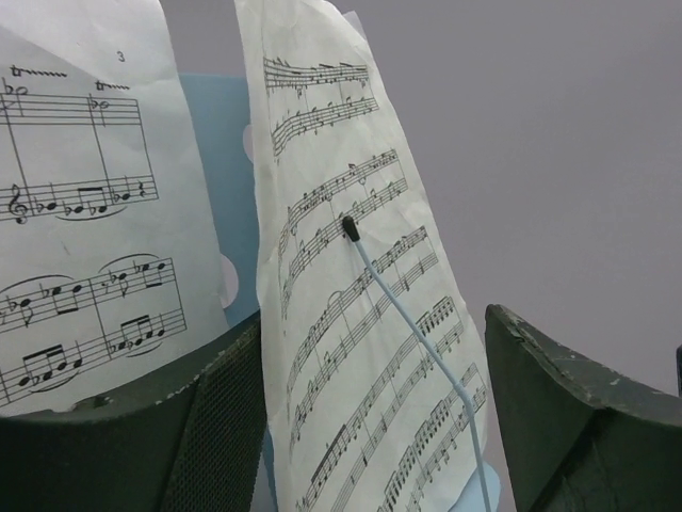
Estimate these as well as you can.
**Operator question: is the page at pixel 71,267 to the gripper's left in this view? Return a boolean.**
True

